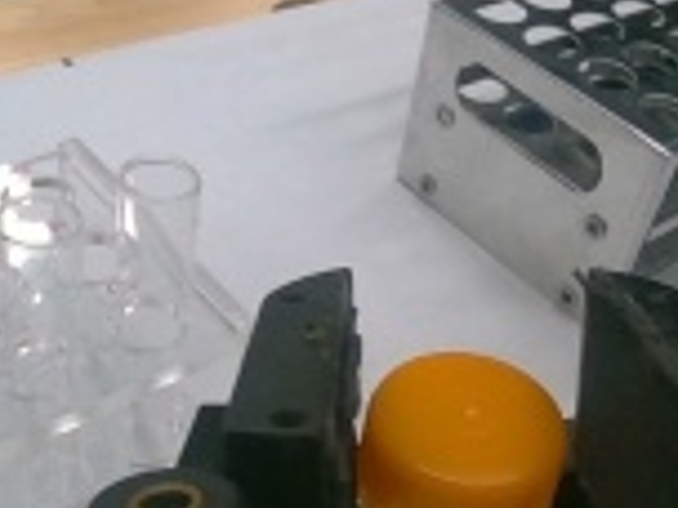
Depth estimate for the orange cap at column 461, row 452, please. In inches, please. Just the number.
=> 3.6
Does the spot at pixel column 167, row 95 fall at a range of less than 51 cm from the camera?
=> Yes
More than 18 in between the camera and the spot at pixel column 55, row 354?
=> No
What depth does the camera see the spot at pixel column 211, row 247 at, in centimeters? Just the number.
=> 33.5
